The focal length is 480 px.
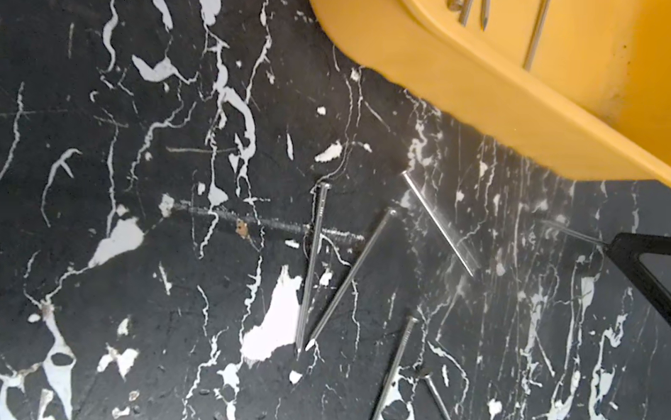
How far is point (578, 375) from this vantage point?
31.3 centimetres

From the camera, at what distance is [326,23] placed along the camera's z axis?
0.208 meters

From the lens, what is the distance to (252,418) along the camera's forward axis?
0.193 metres

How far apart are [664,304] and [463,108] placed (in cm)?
18.4

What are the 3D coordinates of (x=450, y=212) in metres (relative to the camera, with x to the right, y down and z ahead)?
(0.058, 0.003, 0.259)

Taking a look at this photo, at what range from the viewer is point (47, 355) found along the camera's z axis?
0.503 ft

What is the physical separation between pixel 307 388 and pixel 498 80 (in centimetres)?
14.0

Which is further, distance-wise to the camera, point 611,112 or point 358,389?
point 611,112

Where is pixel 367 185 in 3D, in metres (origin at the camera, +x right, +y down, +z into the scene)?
(0.013, -0.009, 0.231)

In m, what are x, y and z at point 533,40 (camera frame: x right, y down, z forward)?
(0.104, -0.083, 0.286)

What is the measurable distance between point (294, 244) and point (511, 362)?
0.154 metres

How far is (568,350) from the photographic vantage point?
308mm

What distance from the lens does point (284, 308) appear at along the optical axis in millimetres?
205

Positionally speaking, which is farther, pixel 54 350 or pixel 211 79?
pixel 211 79

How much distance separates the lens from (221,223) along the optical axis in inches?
7.52

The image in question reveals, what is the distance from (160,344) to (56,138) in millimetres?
80

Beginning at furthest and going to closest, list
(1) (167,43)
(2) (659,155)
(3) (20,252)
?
(2) (659,155)
(1) (167,43)
(3) (20,252)

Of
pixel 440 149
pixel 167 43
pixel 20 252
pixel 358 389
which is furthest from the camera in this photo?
pixel 440 149

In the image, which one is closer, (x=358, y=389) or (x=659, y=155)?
(x=358, y=389)

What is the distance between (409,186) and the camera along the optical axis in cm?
24.1

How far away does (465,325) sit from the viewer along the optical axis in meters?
0.262

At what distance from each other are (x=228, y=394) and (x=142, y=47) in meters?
0.132

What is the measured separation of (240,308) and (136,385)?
50 mm
